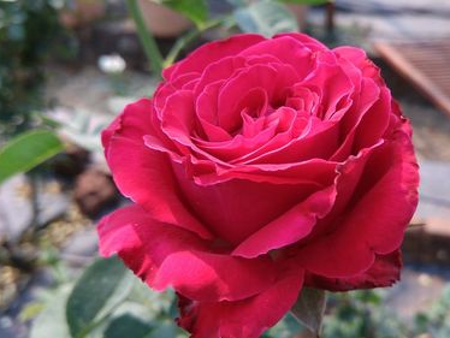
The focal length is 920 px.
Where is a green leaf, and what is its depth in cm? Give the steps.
Location: (96, 295)
Opposite edges: (70, 332), (120, 262)
Span in pixels = √((120 - 70)² + (332 - 262)²) = 86 px
True span ≈ 3.3 cm
Distance from the camera = focal length × true span / span in pixels = 920 × 3.3 / 86 = 35.3 cm
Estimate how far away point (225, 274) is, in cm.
26.3
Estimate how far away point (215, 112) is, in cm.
28.2
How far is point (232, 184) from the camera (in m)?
0.27
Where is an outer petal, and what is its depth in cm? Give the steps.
Location: (179, 259)
Opposite edges: (98, 227), (264, 290)
Span in pixels = √((264 - 98)² + (290 - 227)²) = 178 px
True span ≈ 5.2 cm
Distance from the camera = focal length × true span / span in pixels = 920 × 5.2 / 178 = 26.9 cm
